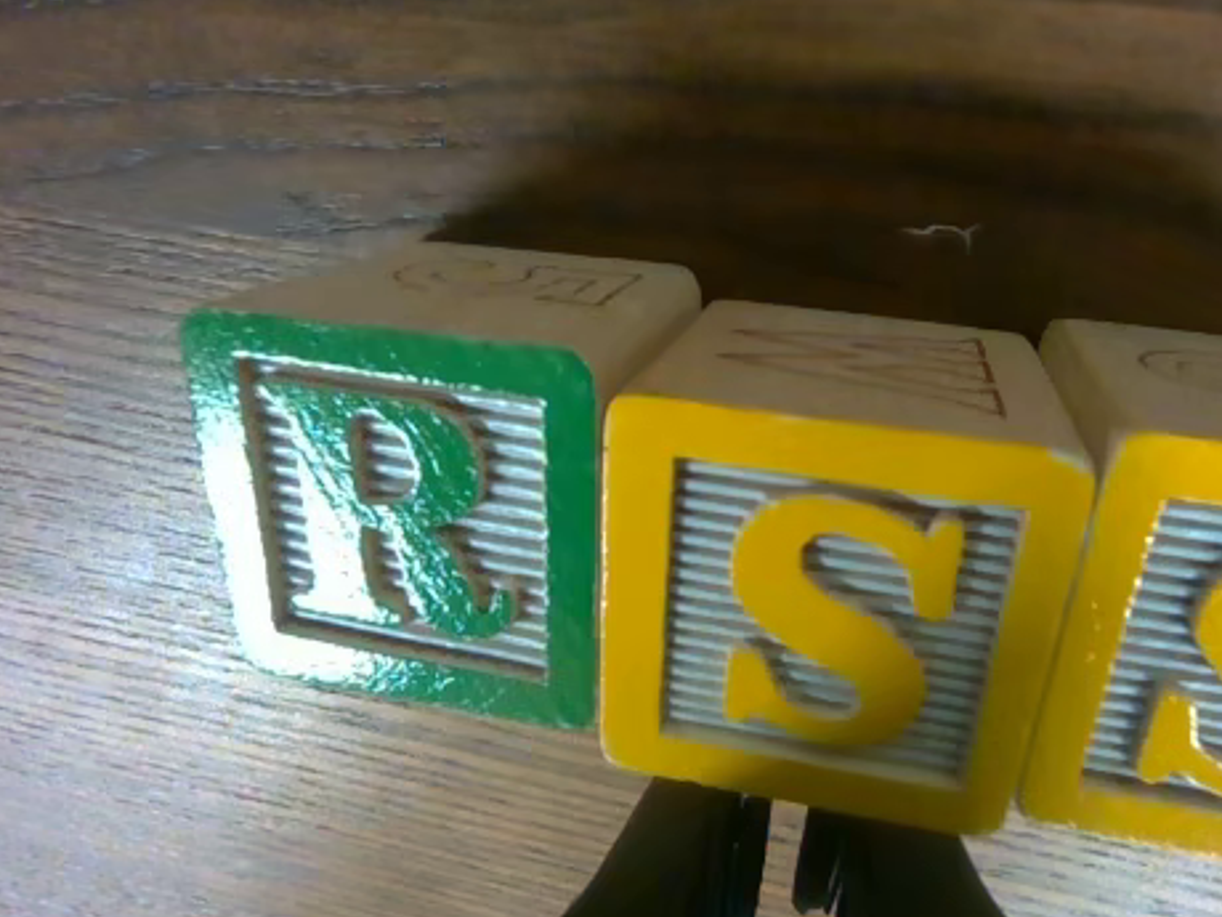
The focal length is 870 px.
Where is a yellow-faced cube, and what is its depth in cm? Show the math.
Pixel: (846, 479)
Opposite edges: (607, 515), (1064, 598)
Span in pixels = sqrt((1064 - 607)**2 + (598 - 515)**2) = 464 px
Real span ~ 3.0 cm
Distance = focal length * real span / span in pixels = 870 * 3.0 / 464 = 5.6 cm
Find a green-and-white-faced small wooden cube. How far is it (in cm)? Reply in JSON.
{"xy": [405, 378], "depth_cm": 5.7}
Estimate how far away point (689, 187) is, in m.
0.08
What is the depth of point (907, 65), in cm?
7.2
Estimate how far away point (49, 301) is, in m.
0.10
